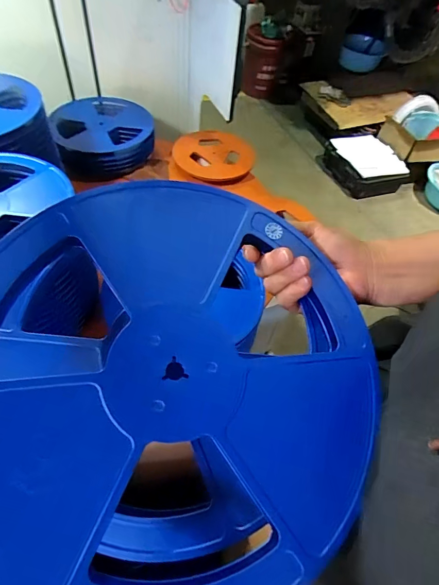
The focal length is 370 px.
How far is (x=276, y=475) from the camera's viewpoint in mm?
270

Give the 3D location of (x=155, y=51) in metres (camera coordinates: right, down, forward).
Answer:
(-0.220, -0.832, 1.284)

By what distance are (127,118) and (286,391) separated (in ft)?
3.843

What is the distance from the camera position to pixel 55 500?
0.236m

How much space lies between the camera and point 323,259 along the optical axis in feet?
1.086

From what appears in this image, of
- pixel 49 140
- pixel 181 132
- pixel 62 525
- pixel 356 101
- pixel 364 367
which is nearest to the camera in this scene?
pixel 62 525

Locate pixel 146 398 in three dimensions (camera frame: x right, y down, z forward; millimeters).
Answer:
(-52, 76, 265)

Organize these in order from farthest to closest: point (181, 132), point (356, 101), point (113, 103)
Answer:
point (356, 101) → point (181, 132) → point (113, 103)

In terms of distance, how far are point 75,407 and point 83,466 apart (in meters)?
0.039

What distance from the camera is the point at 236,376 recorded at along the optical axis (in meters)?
0.282

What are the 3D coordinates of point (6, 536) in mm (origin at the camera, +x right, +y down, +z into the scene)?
(-127, 146, 223)

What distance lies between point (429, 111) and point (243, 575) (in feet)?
8.319

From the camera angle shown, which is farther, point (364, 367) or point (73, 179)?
point (73, 179)

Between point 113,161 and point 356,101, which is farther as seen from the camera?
point 356,101

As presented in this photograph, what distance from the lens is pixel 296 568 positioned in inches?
9.65

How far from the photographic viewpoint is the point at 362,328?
0.311 meters

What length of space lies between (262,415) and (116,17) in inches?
53.64

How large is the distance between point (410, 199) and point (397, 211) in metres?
0.095

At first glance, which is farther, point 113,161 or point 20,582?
point 113,161

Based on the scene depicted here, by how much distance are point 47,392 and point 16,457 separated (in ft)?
0.143

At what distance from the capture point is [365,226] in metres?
2.034

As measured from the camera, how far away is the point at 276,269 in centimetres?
32.2

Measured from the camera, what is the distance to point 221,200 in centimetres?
32.9
